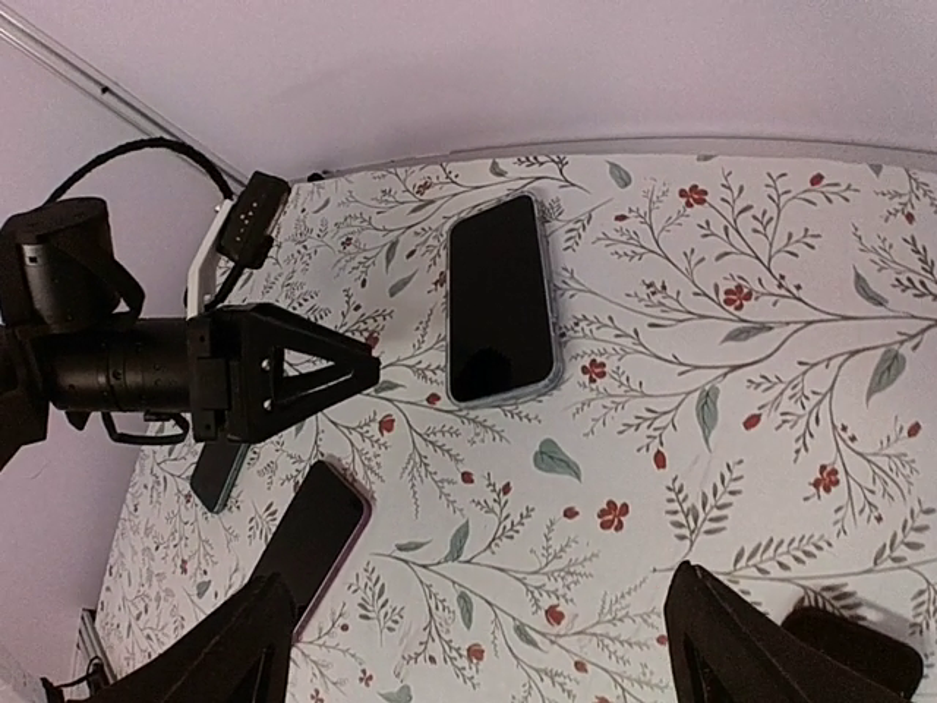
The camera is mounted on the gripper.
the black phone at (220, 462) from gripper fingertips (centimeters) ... 41.8
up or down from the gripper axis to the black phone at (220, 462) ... down
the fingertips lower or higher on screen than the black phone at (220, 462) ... lower
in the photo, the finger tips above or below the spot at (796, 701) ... above
